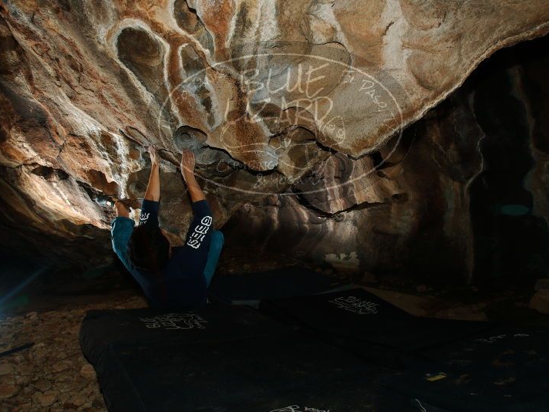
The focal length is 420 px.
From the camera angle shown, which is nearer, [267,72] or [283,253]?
[267,72]

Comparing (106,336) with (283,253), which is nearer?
(106,336)

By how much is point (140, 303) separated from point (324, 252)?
2.62 m

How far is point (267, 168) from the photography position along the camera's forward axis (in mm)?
3564

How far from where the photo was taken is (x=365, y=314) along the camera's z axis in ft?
11.1

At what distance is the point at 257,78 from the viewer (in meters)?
2.81

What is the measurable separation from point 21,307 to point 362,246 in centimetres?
381

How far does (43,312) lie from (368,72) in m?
3.20

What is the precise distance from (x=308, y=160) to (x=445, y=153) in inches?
54.8

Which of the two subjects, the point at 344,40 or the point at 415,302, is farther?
the point at 415,302

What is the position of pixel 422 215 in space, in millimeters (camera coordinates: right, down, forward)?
(1580, 102, 4440)

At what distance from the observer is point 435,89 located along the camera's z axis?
8.38 feet

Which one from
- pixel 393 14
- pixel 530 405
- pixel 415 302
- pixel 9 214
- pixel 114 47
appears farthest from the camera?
pixel 9 214

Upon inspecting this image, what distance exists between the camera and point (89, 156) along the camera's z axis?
13.9ft

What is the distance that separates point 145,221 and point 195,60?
110 cm

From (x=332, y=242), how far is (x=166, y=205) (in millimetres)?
2304

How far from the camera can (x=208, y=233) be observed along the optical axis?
283 cm

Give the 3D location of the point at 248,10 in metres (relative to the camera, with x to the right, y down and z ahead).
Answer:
(-0.14, -1.09, 2.33)

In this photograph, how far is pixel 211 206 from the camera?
4445mm

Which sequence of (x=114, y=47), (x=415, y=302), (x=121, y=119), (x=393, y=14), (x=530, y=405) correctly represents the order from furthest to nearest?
1. (x=415, y=302)
2. (x=121, y=119)
3. (x=114, y=47)
4. (x=393, y=14)
5. (x=530, y=405)

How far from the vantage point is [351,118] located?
296 centimetres

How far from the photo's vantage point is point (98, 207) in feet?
16.5

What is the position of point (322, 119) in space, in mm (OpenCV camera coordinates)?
(349, -627, 3026)
